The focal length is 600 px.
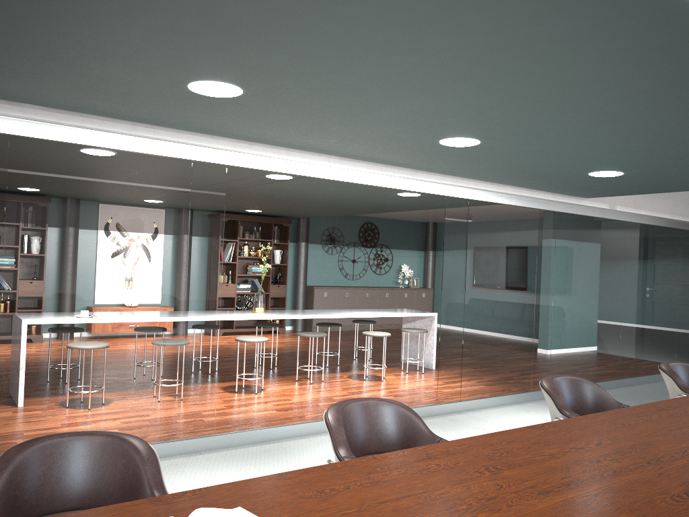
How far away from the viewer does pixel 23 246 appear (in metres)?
3.28

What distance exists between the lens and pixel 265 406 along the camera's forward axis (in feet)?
16.8

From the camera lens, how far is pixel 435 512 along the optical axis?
1.35 m

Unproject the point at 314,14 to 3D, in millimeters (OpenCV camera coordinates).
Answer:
(-94, -762, 1864)

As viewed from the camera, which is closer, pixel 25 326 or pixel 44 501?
pixel 44 501

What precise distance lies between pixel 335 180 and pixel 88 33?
8.15 ft

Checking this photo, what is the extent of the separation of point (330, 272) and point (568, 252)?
595 centimetres

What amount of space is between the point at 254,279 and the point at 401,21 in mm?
8537

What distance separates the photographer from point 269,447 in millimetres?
4011

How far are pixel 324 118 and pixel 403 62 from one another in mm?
993

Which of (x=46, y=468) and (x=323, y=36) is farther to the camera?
(x=323, y=36)

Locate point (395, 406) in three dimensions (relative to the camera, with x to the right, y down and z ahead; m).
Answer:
(0.19, 0.55, 2.21)

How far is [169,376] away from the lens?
12.3 feet

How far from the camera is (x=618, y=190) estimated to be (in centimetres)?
545

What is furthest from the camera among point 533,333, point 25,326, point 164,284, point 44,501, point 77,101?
point 533,333

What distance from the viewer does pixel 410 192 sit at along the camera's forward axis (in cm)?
621

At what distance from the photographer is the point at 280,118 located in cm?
325

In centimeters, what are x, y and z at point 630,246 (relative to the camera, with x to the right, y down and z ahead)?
(326, -13, 681)

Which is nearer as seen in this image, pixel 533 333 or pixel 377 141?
pixel 377 141

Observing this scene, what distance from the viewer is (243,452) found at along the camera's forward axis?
3.89 meters

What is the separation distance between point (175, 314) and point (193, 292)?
0.58ft

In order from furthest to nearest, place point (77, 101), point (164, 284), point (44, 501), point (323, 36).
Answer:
1. point (164, 284)
2. point (77, 101)
3. point (323, 36)
4. point (44, 501)

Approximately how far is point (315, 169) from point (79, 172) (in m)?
1.60
